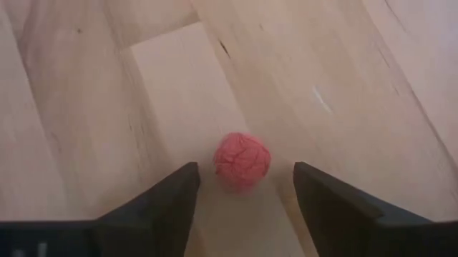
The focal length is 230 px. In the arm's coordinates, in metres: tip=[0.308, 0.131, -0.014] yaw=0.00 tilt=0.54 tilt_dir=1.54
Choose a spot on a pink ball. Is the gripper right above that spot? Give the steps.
Pink ball: pixel (242, 154)
Where the gripper would land: (249, 168)
Offset right in the image ≈ -0.004 m
Offset up in the image ≈ 0.005 m
Image right, in the arm's axes = (cos(yaw), sin(yaw)) = (cos(0.00), sin(0.00)) = (1.000, 0.000)
Image up, in the arm's axes = (-sin(yaw), cos(yaw)) = (0.000, 1.000)
Move = offset right × image right + offset up × image up = -0.004 × (1.000, 0.000) + 0.005 × (0.000, 1.000) = (-0.004, 0.005) m
Goal = tip + move = (0.308, 0.131) + (-0.004, 0.005) = (0.304, 0.136) m
Length of the move = √((-0.004)² + 0.005²) = 0.006 m
Lined up (within 0.02 m)? 0.006 < 0.02, so yes
